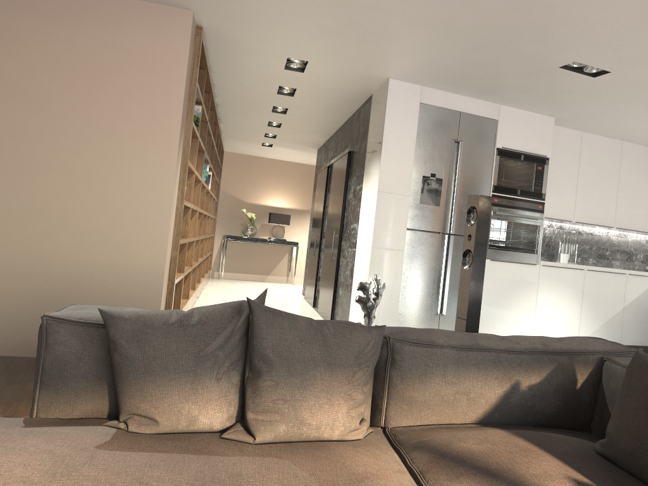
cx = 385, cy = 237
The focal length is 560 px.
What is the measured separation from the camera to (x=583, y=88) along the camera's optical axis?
4763mm

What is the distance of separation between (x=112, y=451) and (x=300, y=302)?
7116 mm

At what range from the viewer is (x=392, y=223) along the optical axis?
509 cm

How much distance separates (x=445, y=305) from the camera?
210 inches

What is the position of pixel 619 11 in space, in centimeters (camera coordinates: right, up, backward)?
(138, 133, -327)

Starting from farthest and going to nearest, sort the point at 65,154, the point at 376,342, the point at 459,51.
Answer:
1. the point at 459,51
2. the point at 65,154
3. the point at 376,342

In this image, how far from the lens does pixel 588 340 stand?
2.20 m

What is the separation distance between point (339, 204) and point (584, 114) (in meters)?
2.87

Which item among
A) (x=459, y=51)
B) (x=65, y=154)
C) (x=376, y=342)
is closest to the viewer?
(x=376, y=342)

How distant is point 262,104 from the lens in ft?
21.6

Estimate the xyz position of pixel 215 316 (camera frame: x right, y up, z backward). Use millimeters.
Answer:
(-500, -233, -1638)

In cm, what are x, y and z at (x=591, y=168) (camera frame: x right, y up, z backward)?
(236, 79, -635)

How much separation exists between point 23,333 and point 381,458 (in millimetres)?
3229

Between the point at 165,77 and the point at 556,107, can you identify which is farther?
the point at 556,107

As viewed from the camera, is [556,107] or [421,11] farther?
[556,107]

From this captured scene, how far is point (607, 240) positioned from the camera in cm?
692

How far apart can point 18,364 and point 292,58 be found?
10.2 feet

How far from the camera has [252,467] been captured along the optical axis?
1.34 meters

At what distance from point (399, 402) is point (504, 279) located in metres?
3.89

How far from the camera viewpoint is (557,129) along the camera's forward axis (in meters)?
6.14

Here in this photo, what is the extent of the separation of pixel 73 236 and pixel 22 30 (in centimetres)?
140

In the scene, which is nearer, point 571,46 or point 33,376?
point 33,376

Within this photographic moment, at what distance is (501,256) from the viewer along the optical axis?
5.59 m
